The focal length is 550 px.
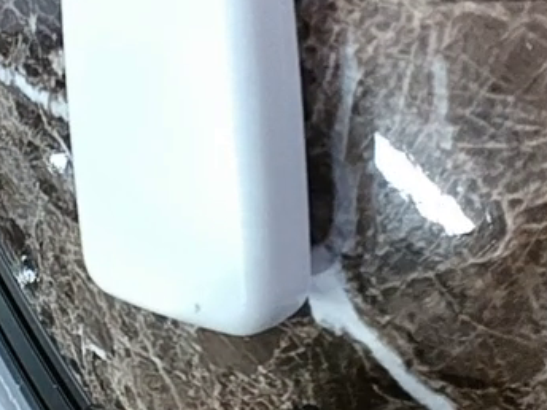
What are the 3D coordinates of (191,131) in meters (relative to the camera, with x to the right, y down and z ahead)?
(-0.013, -0.012, 0.086)

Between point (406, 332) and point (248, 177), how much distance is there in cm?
4.0

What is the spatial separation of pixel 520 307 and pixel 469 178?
0.02m

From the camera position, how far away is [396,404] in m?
0.10

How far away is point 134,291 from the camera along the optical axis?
104 millimetres

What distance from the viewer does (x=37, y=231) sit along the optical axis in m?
0.17

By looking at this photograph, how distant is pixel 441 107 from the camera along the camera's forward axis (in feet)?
0.27

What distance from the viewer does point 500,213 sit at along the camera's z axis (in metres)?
0.08

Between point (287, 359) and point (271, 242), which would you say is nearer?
point (271, 242)

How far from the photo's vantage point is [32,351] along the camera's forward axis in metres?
0.20

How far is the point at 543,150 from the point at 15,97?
6.22 inches

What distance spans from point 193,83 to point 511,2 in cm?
5.0

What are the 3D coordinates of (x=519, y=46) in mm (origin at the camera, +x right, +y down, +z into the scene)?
(36, -22, 71)

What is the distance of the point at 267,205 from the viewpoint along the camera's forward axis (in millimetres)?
84

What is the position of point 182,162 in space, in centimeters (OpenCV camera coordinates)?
(-1.5, -0.7, 8.9)

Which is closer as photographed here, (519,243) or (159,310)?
(519,243)

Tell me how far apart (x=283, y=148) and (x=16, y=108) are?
122mm

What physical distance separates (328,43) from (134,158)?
0.04 m

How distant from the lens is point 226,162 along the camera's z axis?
83mm

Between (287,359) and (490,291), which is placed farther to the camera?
(287,359)

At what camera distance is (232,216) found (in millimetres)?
84
